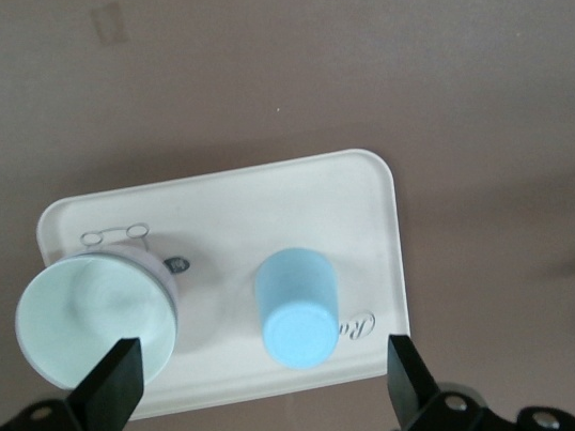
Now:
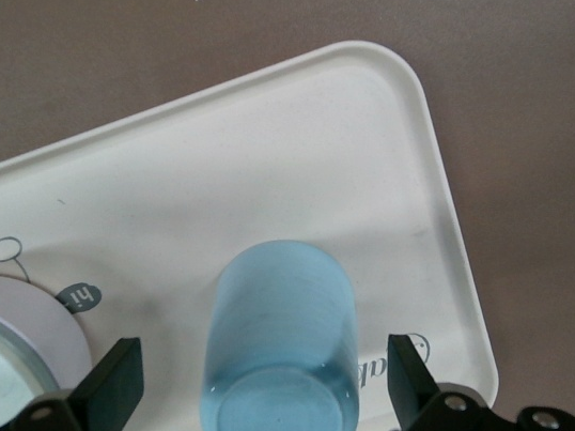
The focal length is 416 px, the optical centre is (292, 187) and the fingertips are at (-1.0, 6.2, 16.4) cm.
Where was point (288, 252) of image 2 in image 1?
[305, 256]
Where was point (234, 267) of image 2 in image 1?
[273, 260]
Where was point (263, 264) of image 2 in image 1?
[292, 260]
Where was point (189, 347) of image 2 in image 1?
[236, 301]
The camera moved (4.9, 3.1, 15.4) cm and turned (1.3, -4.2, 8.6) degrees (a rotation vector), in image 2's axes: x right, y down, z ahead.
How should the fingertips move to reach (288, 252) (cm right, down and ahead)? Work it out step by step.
Same point in image 1: (305, 256)
Lens distortion: small
With the camera's turn undone = (305, 256) rotated by (-1.3, 4.2, -8.6) degrees = (347, 261)
Parallax in x = 347 - 288 = 59 px
Pixels from centre = 347 - 292 = 55 px
Depth = (focal length * move right - pixels from centre * move ahead) / parallax = (416 * 4.9 - 55 * 15.4) / 59 = (2038.4 - 847) / 59 = 1191.4 / 59 = 20.2 cm
Right of the camera = (x - centre x) * depth / focal length = (288 - 292) * 20.2 / 416 = -0.2 cm
Down from the camera = (y - centre y) * depth / focal length = (252 - 187) * 20.2 / 416 = 3.2 cm
From the fingertips = (right, down, depth) - fingertips = (-0.2, 3.2, 20.2) - (-1.0, 6.2, 16.4) = (0.8, -3.0, 3.8) cm
Between the fingers? no
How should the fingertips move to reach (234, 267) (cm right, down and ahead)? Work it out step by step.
Same point in image 1: (273, 260)
Lens distortion: small
With the camera's turn undone = (273, 260) rotated by (-1.3, 4.2, -8.6) degrees = (315, 270)
Parallax in x = 315 - 234 = 81 px
Pixels from centre = 315 - 292 = 23 px
Depth = (focal length * move right - pixels from centre * move ahead) / parallax = (416 * 4.9 - 23 * 15.4) / 81 = (2038.4 - 354.2) / 81 = 1684.2 / 81 = 20.8 cm
Right of the camera = (x - centre x) * depth / focal length = (234 - 292) * 20.8 / 416 = -2.9 cm
Down from the camera = (y - centre y) * depth / focal length = (267 - 187) * 20.8 / 416 = 4.0 cm
From the fingertips = (right, down, depth) - fingertips = (-2.9, 4.0, 20.8) - (-1.0, 6.2, 16.4) = (-1.9, -2.2, 4.4) cm
Between the fingers? no
